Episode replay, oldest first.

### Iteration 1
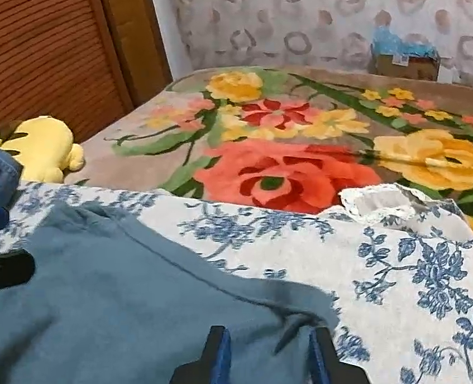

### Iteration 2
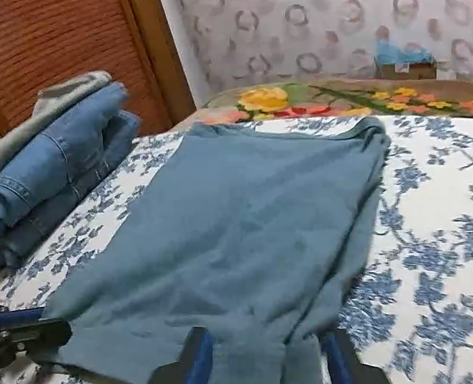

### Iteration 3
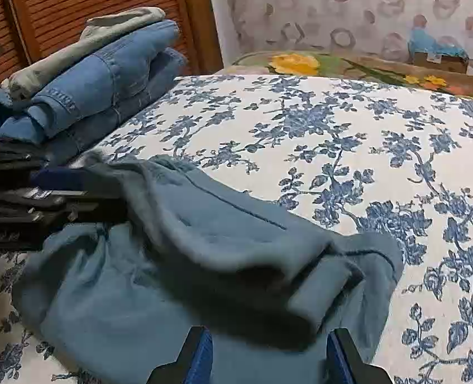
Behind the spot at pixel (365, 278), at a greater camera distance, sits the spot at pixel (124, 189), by 0.069 metres.
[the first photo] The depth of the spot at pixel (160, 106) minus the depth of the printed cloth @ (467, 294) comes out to 0.996 metres.
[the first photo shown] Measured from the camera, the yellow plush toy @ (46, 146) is 0.733 metres away.
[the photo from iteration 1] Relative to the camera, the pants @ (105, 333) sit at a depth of 0.175 metres.
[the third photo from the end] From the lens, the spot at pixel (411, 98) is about 1.021 metres away.
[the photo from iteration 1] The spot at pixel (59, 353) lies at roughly 0.168 metres from the camera.
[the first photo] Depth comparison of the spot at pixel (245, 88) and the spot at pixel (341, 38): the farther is the spot at pixel (341, 38).
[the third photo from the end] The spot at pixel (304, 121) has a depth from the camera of 0.959 metres.
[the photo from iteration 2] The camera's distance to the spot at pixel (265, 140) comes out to 0.365 metres.
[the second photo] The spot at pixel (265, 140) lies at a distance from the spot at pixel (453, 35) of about 1.839 metres.
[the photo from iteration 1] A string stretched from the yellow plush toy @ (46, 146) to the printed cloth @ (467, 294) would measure 0.821 metres.
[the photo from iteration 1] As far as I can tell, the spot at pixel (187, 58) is 2.172 metres from the camera.
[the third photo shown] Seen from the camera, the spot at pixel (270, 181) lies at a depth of 0.270 metres.
